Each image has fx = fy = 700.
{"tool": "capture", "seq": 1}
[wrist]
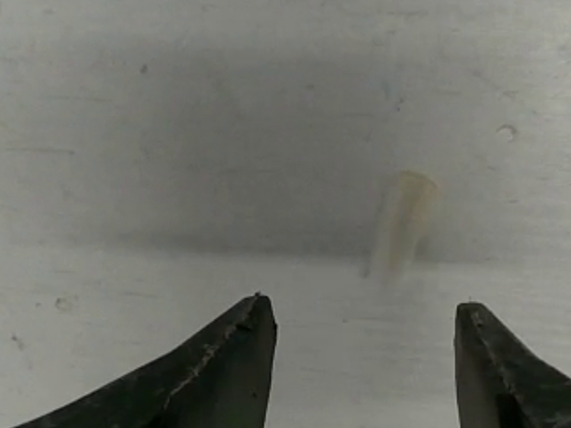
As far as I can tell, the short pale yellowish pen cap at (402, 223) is 164 millimeters from the camera.
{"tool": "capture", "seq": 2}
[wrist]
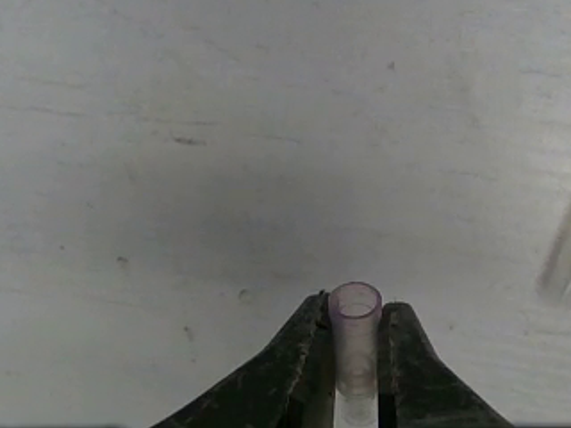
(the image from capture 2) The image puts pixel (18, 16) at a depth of 178 millimeters.
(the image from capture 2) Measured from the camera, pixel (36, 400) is 224 millimeters away.
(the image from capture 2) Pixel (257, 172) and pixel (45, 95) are 56 millimeters apart.
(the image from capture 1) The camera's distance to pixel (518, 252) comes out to 162 millimeters.
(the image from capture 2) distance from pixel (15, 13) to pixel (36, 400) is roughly 115 millimeters
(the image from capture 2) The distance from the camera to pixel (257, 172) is 178 millimeters.
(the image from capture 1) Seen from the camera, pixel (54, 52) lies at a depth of 160 millimeters.
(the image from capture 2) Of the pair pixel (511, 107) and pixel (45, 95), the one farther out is pixel (45, 95).
